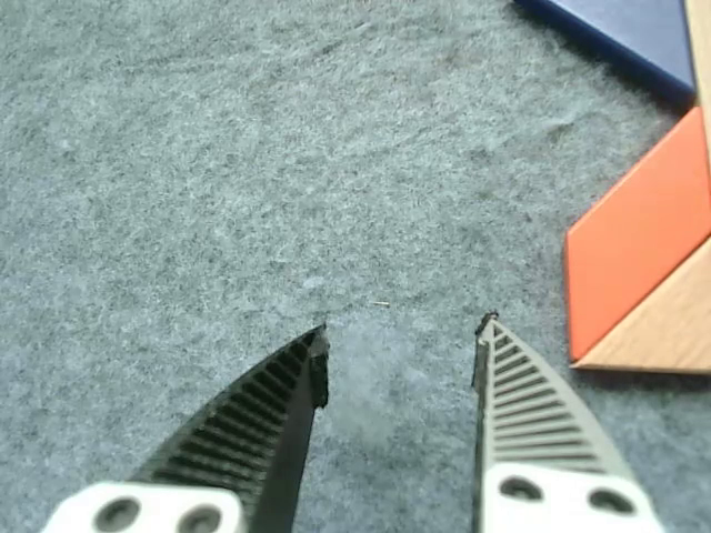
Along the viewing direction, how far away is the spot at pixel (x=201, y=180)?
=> It's roughly 7.1 in from the lens.
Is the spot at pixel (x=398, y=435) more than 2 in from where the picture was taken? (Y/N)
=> Y.
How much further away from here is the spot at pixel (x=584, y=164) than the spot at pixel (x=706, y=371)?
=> Close to 1.0 in.
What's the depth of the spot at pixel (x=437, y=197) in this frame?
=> That's 6.1 in.
